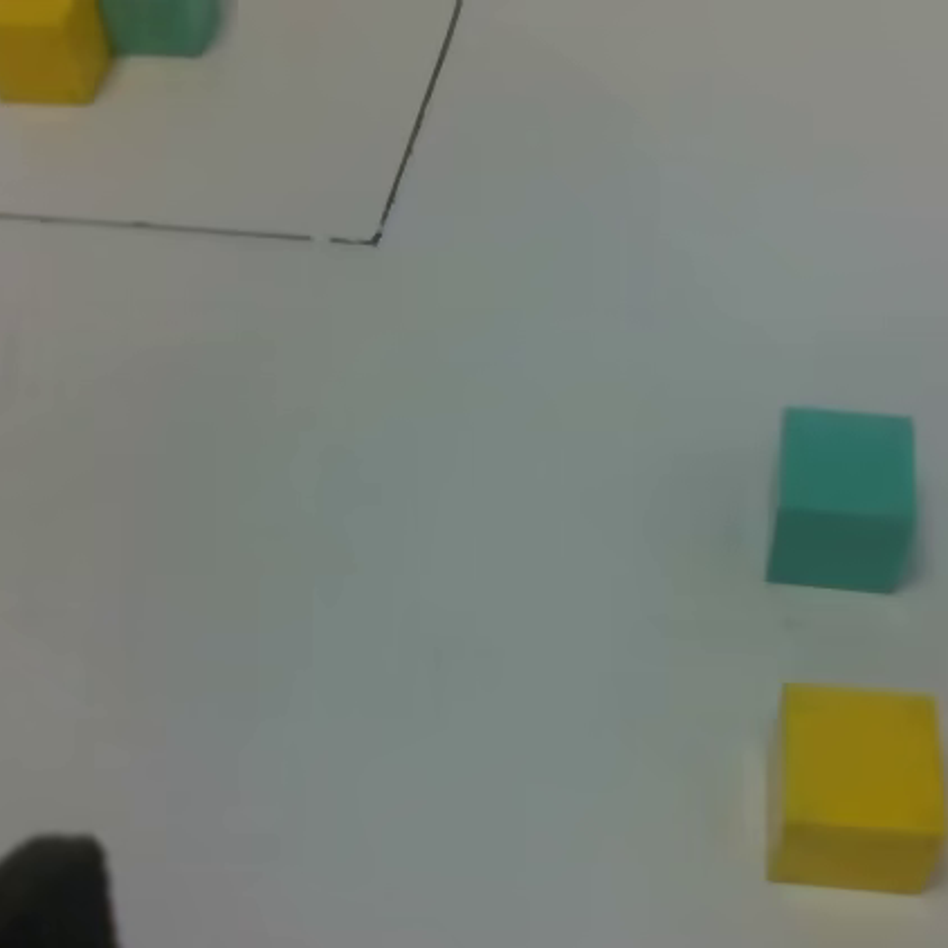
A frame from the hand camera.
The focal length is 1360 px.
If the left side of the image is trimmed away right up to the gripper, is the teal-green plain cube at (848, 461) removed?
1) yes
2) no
2
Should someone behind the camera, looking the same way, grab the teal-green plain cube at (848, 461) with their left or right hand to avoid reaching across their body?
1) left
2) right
2
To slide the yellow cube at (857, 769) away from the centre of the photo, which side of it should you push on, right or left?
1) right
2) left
2
